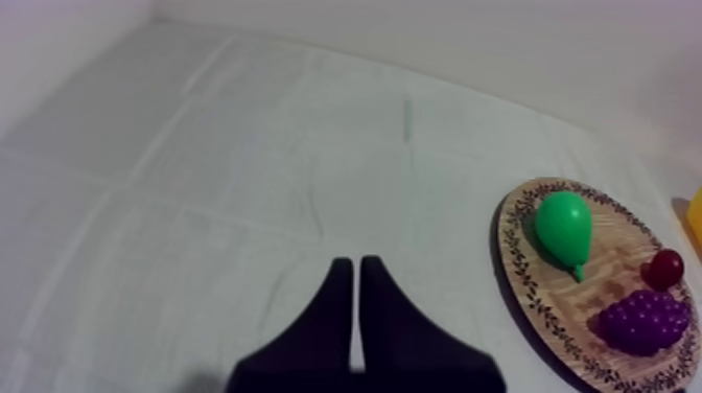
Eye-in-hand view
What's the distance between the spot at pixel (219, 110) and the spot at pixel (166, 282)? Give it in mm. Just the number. 235
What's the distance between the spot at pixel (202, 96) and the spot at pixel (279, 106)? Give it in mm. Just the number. 100
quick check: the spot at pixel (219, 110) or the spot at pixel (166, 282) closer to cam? spot at pixel (166, 282)
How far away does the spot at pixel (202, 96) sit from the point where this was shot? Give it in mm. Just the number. 469
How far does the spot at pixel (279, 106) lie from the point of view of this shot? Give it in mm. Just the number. 485
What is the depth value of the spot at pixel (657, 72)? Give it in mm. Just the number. 551
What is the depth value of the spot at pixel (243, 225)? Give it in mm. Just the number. 349
